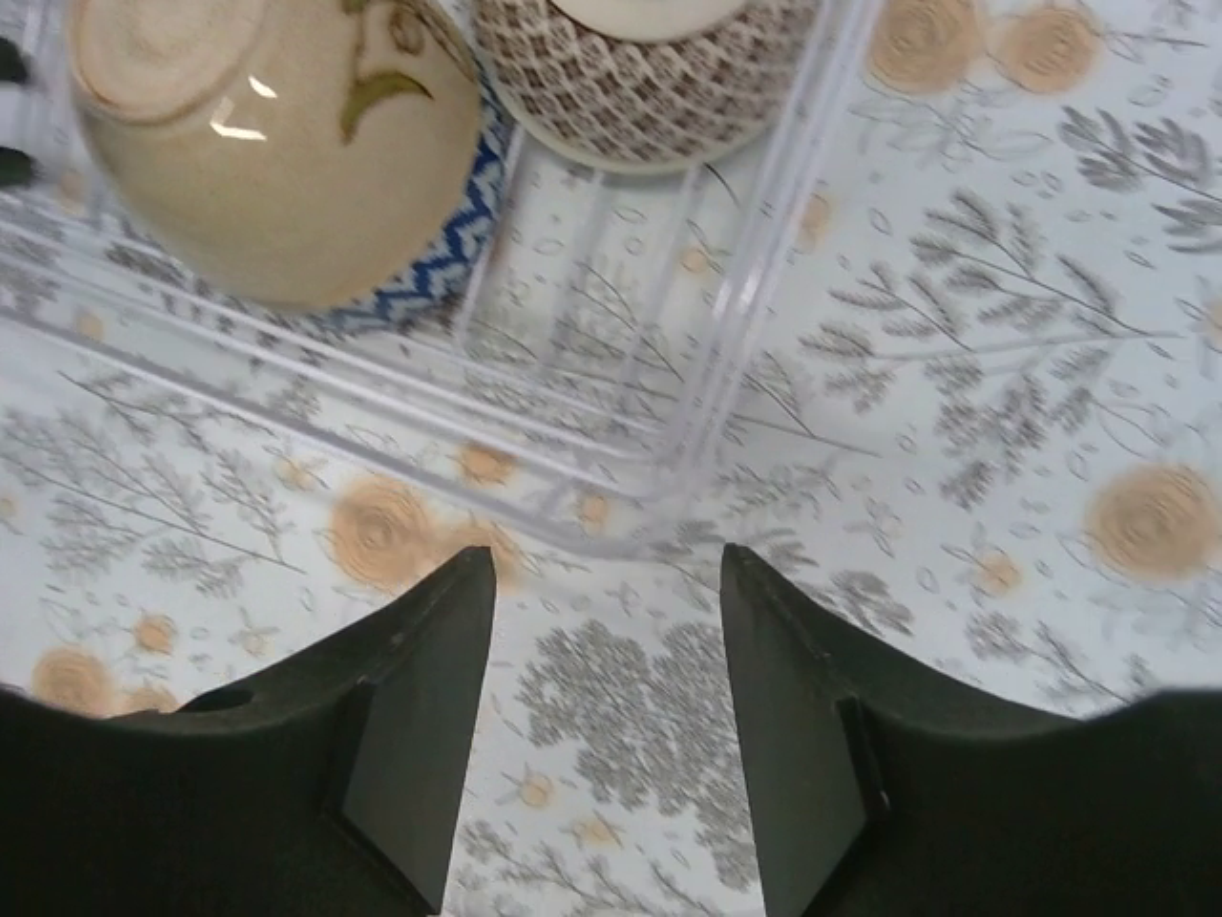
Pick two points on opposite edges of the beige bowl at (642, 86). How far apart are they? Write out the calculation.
Physical span ≈ 8.8 cm
Edges: (499, 86), (789, 86)
Span in the image = 789 - 499 = 290 px
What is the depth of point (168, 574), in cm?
31.9
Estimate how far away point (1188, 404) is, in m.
0.244
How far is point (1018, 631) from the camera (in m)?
0.262
